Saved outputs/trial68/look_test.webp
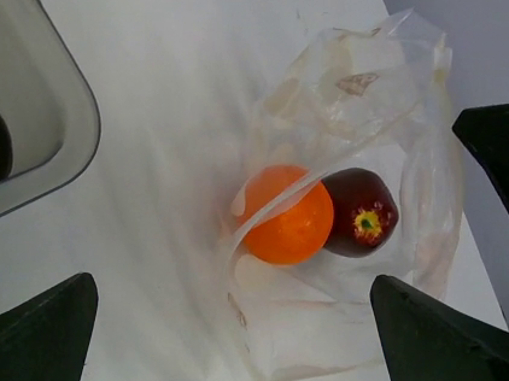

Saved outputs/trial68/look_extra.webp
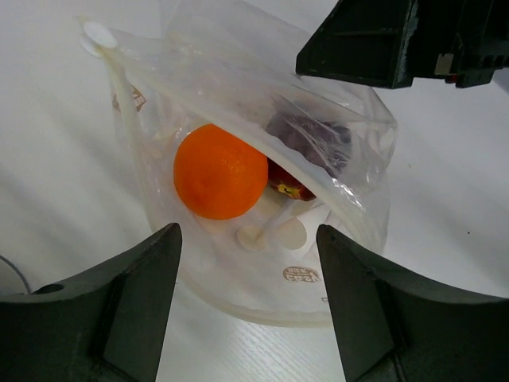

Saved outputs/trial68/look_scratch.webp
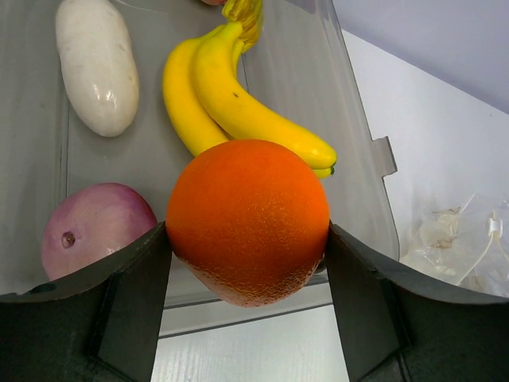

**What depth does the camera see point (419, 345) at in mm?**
66

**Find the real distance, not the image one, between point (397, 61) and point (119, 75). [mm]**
437

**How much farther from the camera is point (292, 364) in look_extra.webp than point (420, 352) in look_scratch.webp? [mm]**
184

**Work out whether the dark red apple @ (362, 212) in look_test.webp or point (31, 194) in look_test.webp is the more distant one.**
dark red apple @ (362, 212) in look_test.webp

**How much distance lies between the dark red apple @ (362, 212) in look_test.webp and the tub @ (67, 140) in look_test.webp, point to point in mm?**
234

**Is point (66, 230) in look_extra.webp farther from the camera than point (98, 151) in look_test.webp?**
no

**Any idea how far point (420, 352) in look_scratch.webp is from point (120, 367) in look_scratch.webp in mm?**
78

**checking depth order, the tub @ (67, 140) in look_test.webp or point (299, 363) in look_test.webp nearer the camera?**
tub @ (67, 140) in look_test.webp

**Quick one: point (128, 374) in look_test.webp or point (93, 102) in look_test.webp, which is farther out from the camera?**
point (128, 374) in look_test.webp

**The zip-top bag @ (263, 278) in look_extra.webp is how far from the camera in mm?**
268

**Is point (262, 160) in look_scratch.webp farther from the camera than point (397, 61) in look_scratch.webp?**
no

